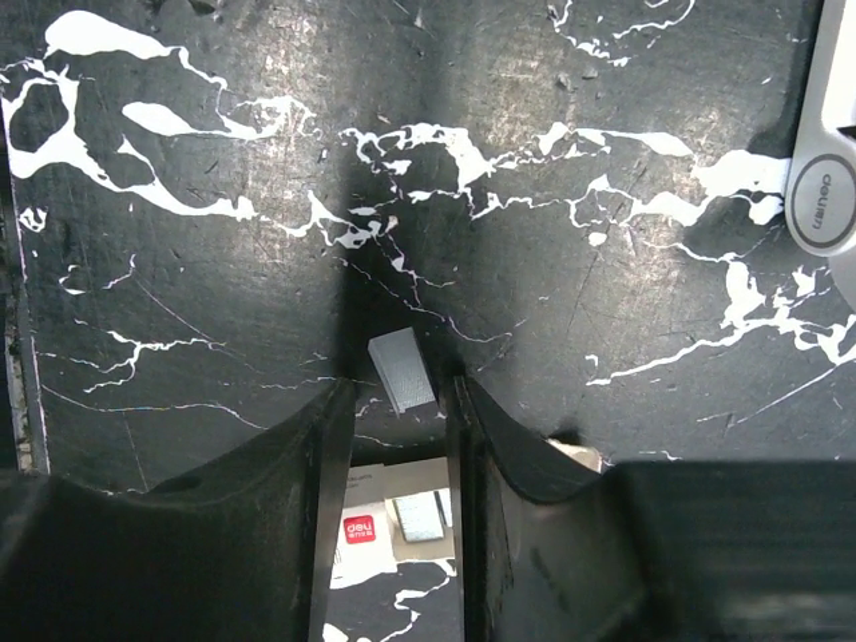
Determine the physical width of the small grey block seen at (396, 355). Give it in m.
0.012 meters.
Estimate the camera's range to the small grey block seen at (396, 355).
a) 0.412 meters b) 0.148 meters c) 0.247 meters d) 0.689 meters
b) 0.148 meters
